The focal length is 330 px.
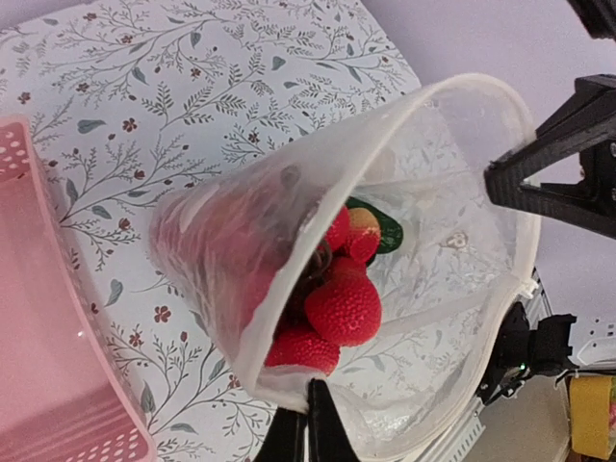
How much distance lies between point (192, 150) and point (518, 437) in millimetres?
730

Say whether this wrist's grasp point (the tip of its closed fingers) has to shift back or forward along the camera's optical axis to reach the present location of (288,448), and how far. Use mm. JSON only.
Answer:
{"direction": "back", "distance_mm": 34}

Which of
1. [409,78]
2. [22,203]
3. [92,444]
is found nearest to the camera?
[92,444]

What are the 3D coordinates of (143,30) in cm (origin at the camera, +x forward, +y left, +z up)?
(33.7, 20.8, 25.4)

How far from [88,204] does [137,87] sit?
0.147 meters

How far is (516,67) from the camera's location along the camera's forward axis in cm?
43.8

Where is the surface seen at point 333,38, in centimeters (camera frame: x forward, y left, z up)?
(47.6, -4.7, 30.9)

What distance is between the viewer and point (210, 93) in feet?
1.172

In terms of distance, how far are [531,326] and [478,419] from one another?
0.233 meters

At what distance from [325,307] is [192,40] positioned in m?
0.391

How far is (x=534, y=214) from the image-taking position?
13.6 cm

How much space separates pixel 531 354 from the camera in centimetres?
39.4

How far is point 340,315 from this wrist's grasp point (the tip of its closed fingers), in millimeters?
45

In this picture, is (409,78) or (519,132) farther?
(409,78)

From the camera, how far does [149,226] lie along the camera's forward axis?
29.4cm

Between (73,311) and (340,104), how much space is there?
0.411 meters

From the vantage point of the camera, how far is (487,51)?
1.515ft

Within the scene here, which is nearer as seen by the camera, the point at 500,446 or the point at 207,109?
the point at 207,109

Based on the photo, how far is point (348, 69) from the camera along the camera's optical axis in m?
0.469

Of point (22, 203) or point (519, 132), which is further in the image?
point (22, 203)

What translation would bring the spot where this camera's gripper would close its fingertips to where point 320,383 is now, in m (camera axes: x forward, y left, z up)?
(-0.006, -0.004, 0.006)

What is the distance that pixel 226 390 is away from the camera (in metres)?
0.286

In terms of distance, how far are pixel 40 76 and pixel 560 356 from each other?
29.72 inches

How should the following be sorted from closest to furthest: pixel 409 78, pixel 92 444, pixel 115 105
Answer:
1. pixel 92 444
2. pixel 115 105
3. pixel 409 78

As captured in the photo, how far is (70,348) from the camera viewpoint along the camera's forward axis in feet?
0.757

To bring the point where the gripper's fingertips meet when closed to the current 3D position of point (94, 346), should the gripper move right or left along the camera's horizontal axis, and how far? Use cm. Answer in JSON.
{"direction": "left", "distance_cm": 14.3}

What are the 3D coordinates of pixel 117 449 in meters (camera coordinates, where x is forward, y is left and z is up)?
(0.192, 0.150, -0.178)
